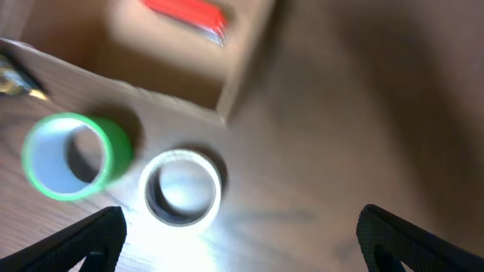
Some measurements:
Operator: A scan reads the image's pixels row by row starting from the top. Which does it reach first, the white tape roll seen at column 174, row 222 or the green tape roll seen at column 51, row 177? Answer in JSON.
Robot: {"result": "the green tape roll"}
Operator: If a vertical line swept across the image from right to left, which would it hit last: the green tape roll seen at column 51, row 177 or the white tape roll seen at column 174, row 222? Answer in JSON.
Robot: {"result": "the green tape roll"}
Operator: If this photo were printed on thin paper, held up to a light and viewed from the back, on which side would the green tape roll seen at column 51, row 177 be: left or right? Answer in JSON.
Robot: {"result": "right"}
